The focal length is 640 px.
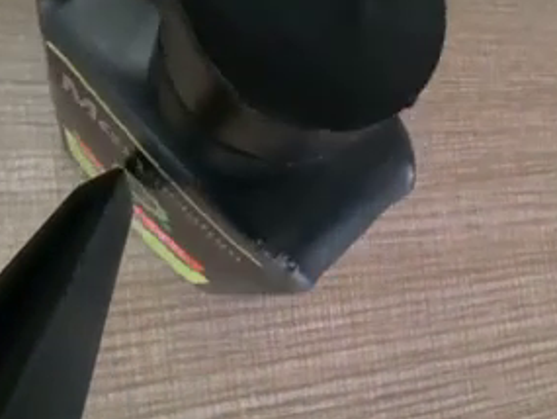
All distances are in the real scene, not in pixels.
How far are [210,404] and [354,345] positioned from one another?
4.8 centimetres

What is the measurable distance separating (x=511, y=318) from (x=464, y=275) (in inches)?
0.96

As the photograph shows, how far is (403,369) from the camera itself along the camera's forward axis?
204mm

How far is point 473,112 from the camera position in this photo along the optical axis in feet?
0.734

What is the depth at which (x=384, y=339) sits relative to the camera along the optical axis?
203mm

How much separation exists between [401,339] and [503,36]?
0.390 ft

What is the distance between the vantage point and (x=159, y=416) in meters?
0.181

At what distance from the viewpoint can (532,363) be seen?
0.720ft

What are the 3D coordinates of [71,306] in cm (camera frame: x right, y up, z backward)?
(-3.0, -1.4, -9.4)

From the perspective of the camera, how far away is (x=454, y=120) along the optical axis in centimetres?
22.1

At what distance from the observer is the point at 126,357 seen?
7.08 inches

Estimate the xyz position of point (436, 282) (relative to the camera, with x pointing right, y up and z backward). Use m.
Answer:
(0.054, -0.025, -0.211)

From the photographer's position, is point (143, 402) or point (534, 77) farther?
point (534, 77)

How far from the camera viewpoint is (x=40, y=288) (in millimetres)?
92

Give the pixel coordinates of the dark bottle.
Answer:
[227,85]

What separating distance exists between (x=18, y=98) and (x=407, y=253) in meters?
0.126
